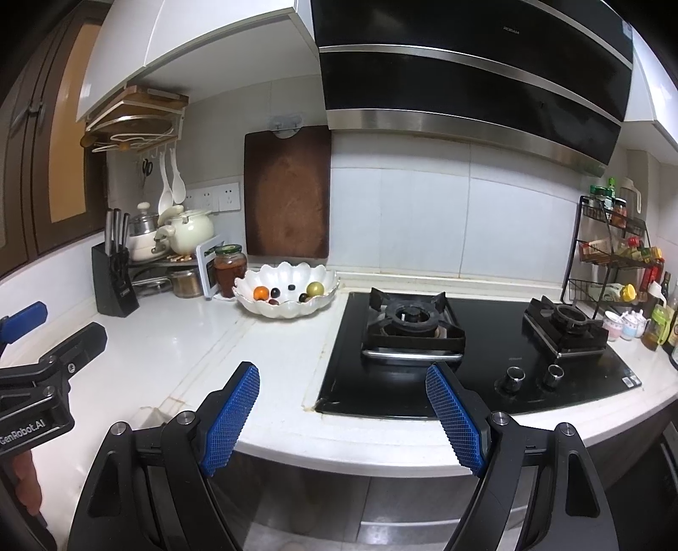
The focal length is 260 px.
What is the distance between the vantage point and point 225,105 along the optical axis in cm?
62.7

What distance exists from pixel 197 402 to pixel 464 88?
0.84 meters

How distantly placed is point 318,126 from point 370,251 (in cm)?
39.8

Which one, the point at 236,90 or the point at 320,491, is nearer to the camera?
the point at 320,491

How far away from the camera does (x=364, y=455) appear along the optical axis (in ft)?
0.96

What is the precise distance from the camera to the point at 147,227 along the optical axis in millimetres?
666

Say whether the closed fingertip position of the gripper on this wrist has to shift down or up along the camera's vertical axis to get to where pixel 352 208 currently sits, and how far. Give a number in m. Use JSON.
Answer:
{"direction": "up", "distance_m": 0.274}

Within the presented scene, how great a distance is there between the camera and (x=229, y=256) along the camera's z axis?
685mm

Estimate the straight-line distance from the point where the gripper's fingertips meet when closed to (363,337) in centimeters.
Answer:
38.1

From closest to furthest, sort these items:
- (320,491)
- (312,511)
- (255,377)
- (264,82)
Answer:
(255,377) → (320,491) → (312,511) → (264,82)

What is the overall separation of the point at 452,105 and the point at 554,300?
28.62 inches

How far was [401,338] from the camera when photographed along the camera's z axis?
0.47m

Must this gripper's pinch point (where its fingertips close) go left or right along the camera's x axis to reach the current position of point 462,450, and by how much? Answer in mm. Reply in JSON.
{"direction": "right", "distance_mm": 40}

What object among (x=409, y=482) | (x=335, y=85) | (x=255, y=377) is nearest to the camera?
(x=255, y=377)

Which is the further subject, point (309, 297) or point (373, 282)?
point (373, 282)

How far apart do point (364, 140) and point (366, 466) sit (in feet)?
2.41

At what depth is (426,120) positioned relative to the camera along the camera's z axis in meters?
0.50

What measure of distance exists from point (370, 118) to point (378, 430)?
0.64m

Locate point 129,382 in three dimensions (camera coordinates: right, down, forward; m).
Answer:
(-0.422, 0.181, 0.366)

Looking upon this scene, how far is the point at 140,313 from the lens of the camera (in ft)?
2.04

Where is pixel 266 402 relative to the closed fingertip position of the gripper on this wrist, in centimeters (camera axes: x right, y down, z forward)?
(-12.1, 14.0, 24.6)

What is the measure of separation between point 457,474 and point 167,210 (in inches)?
36.18

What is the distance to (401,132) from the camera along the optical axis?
61.2 cm

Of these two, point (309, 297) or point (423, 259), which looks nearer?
point (309, 297)

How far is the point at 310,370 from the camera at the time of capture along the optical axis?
45.5cm

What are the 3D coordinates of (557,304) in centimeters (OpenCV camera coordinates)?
(57.4, 3.7, 52.6)

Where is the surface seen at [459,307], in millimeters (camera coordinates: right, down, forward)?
(319, 44, 667)
